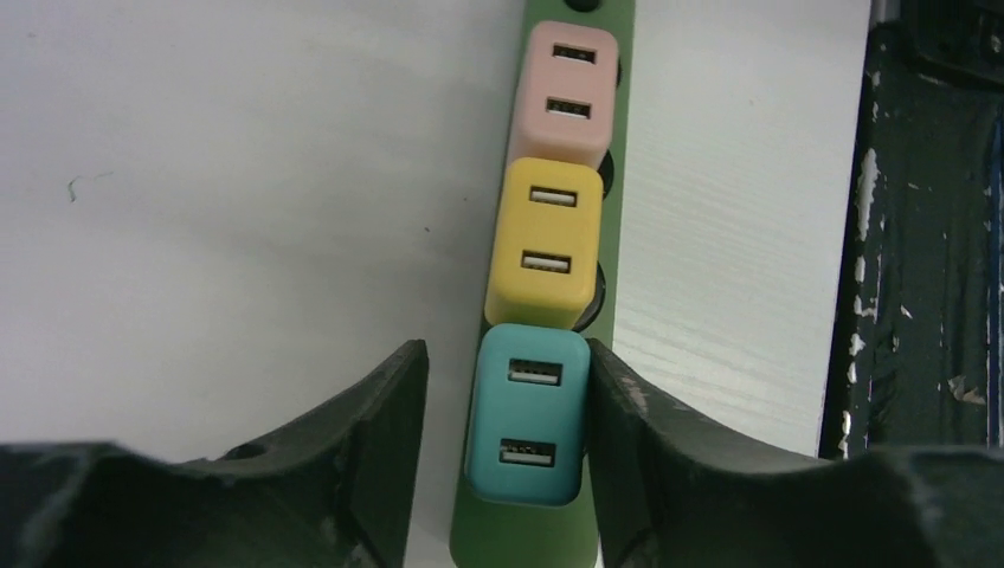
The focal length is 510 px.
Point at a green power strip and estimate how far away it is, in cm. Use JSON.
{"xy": [507, 535], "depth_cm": 14.7}
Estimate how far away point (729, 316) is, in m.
0.21
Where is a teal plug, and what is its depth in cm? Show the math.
Pixel: (528, 405)
Endpoints: (520, 502), (536, 327)
Size in pixels = √((536 − 520)² + (502 − 327)²) = 176 px
Real size ≈ 3.9 cm
Depth = focal length × real size ÷ size in pixels = 510 × 3.9 ÷ 176 = 11.3 cm
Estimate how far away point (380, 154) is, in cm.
21.2
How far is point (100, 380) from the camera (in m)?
0.18
